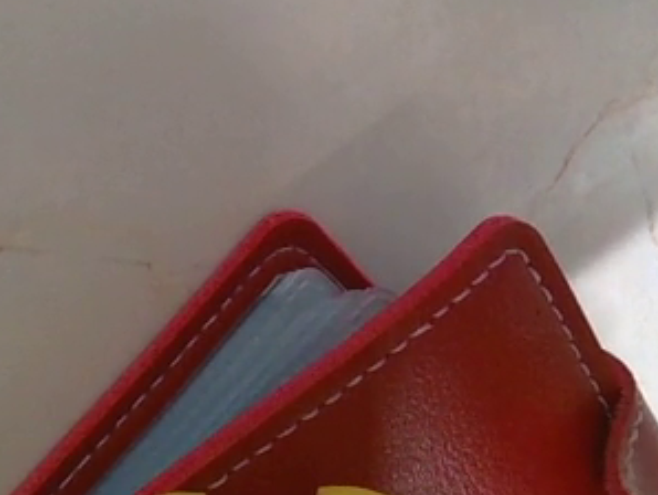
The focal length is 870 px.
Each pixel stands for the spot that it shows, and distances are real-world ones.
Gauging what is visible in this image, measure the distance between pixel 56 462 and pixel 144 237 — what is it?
27 millimetres

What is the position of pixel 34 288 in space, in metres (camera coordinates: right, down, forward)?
(-0.032, 0.004, 0.093)

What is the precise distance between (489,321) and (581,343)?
1.4cm

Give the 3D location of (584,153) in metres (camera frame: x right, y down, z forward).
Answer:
(0.037, -0.014, 0.129)

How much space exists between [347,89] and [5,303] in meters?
0.05

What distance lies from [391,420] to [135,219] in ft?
0.12

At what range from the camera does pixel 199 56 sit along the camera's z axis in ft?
0.32

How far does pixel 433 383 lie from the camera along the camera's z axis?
100mm

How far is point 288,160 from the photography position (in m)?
0.10

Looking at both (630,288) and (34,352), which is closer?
(34,352)

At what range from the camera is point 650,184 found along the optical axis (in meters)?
0.14

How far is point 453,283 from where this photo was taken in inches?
3.87

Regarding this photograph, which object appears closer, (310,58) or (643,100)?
(310,58)

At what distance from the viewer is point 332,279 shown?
0.353ft

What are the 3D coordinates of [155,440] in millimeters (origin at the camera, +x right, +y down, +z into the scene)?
(-20, 22, 100)

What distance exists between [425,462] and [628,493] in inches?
1.14

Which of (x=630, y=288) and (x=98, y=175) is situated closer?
(x=98, y=175)

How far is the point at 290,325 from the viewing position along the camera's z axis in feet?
0.34

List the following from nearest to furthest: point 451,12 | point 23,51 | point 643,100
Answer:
point 23,51
point 451,12
point 643,100

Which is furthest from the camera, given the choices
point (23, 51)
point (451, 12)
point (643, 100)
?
point (643, 100)

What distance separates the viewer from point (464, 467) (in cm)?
10.5

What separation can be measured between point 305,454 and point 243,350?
0.01m

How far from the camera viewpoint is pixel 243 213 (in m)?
0.10
